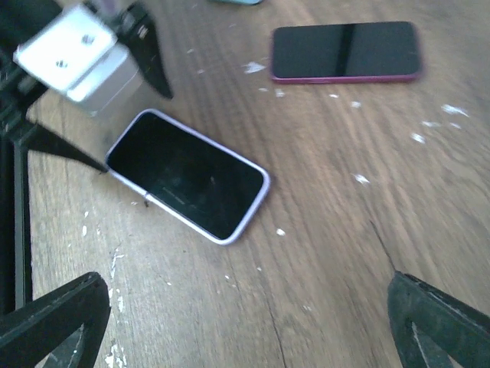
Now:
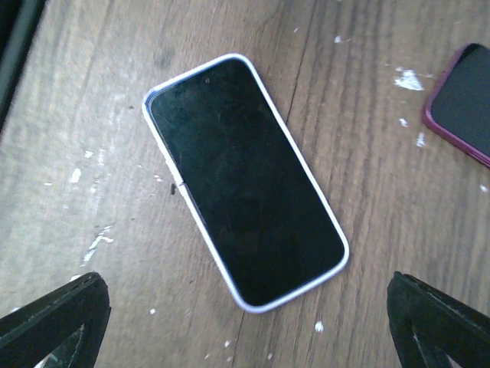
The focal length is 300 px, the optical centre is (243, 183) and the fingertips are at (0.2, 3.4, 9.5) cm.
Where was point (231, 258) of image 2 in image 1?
[198, 218]
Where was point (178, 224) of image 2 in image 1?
[159, 222]
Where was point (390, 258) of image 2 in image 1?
[301, 166]
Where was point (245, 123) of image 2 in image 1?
[168, 141]
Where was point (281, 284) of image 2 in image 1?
[236, 215]
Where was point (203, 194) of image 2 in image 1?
[163, 192]
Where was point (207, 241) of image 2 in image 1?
[179, 217]
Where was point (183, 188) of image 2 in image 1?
[149, 196]
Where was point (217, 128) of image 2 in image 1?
[154, 153]
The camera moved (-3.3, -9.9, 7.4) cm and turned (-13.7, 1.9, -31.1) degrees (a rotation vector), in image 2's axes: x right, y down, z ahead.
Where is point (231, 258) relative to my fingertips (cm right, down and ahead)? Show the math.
Same point in image 1: (198, 218)
Lens distortion: small
Corrected for the turn = (198, 218) rotated by (13.7, -1.9, 31.1) degrees = (195, 118)
Parallax in y = 118 - 258 = -140 px
Pixels from centre = 118 - 183 = -65 px
Depth = (focal length * move down - pixels from centre * move ahead) / parallax = (300 * (-9.9) - (-65) * 7.4) / (-140) = (-2970 - (-481)) / (-140) = -2489 / (-140) = 17.8 cm
Right of the camera = (x - centre x) * depth / focal length = (231 - 243) * 17.8 / 300 = -0.7 cm
Down from the camera = (y - centre y) * depth / focal length = (258 - 183) * 17.8 / 300 = 4.5 cm
Offset = (right, down, depth) - fingertips = (-0.7, 4.5, 17.8) - (0.2, 3.4, 9.5) = (-0.9, 1.1, 8.3) cm
Would closing now pinch that exact spot? no
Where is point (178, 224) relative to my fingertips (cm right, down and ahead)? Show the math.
Same point in image 1: (159, 222)
Lens distortion: small
Corrected for the turn = (159, 222) rotated by (13.7, -1.9, 31.1) degrees = (158, 100)
Parallax in y = 100 - 224 = -124 px
Pixels from centre = 100 - 183 = -83 px
Depth = (focal length * move down - pixels from centre * move ahead) / parallax = (300 * (-9.9) - (-83) * 7.4) / (-124) = (-2970 - (-614.2)) / (-124) = -2355.8 / (-124) = 19.0 cm
Right of the camera = (x - centre x) * depth / focal length = (178 - 243) * 19.0 / 300 = -4.1 cm
Down from the camera = (y - centre y) * depth / focal length = (224 - 183) * 19.0 / 300 = 2.6 cm
Offset = (right, down, depth) - fingertips = (-4.1, 2.6, 19.0) - (0.2, 3.4, 9.5) = (-4.3, -0.8, 9.5) cm
Would closing now pinch that exact spot? no
